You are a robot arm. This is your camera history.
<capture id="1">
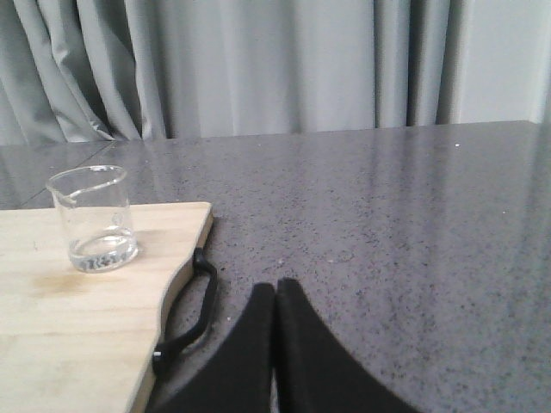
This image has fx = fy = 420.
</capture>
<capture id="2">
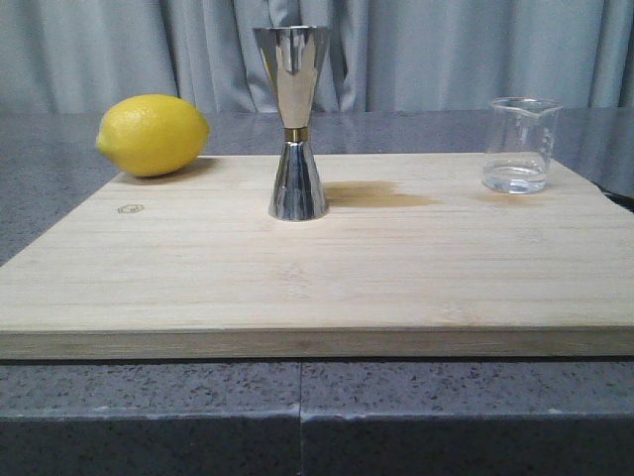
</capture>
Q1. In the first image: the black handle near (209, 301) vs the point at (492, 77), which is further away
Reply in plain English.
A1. The point at (492, 77) is deeper.

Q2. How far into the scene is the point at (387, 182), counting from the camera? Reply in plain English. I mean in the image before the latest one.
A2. I'd say 46.6 cm.

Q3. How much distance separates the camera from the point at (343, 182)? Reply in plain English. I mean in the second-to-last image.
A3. 47.7 cm from the camera.

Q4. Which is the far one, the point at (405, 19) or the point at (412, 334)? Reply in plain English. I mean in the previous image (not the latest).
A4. It would be the point at (405, 19).

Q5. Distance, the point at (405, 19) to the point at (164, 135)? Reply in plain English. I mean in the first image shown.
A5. Roughly 41.7 cm in a straight line.

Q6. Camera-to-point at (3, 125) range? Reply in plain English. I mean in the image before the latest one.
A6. About 70.7 cm from the camera.

